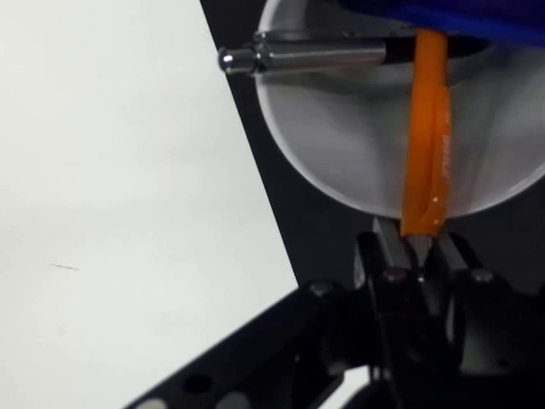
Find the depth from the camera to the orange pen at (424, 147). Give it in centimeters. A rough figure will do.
15 cm.
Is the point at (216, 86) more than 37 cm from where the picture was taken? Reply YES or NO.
NO.
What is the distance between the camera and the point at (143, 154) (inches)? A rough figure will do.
12 in.
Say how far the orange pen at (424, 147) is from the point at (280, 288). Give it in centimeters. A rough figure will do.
20 cm.
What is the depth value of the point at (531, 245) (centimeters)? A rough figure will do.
27 cm.
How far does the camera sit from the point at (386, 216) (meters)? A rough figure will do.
0.16 m.
